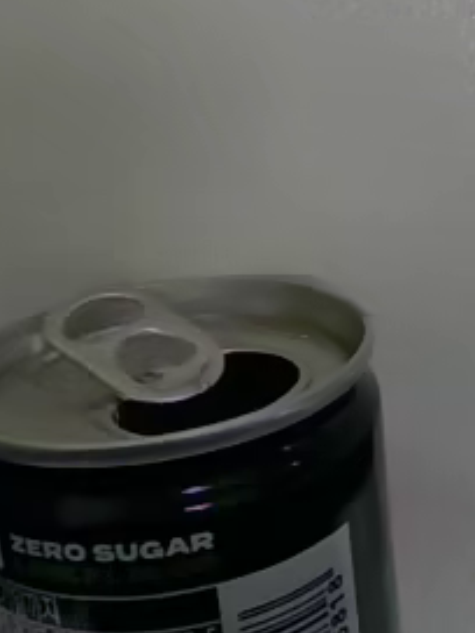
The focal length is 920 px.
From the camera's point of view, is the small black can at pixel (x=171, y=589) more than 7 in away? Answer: no
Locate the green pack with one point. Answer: not found
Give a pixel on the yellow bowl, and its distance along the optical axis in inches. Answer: yellow bowl not found
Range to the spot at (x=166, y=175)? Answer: around 5.3 in
